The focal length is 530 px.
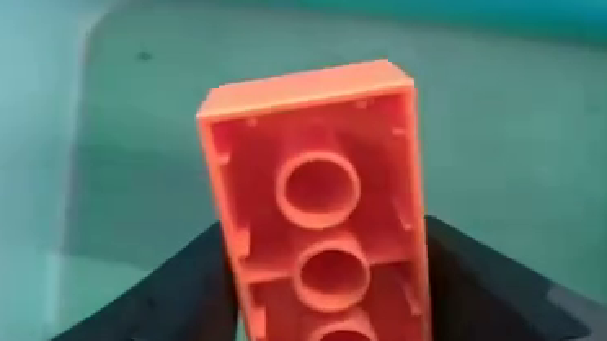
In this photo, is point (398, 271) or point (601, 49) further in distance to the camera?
point (601, 49)

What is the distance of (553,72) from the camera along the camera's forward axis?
15.7 cm

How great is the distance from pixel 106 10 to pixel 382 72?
100mm

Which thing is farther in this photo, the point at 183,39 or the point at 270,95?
the point at 183,39

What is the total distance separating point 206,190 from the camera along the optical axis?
154mm

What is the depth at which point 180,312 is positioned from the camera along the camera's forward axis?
0.068 m

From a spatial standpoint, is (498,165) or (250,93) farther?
(498,165)

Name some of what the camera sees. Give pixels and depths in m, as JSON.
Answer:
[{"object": "red studded plastic brick", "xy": [320, 245], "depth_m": 0.084}, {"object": "teal rectangular plastic tray", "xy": [598, 18], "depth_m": 0.142}]

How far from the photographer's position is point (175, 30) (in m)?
0.152

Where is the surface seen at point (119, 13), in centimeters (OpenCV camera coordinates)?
(-5.4, -4.6, 15.0)

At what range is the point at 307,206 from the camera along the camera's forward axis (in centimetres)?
8.3

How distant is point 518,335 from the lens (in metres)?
0.068

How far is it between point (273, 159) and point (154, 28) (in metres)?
0.089

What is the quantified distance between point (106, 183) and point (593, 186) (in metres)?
0.143

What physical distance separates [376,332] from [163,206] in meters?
0.083

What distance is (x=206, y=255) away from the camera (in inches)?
3.38

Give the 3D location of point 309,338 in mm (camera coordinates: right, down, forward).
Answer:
(1, 28, 89)

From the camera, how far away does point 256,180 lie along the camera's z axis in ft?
0.274
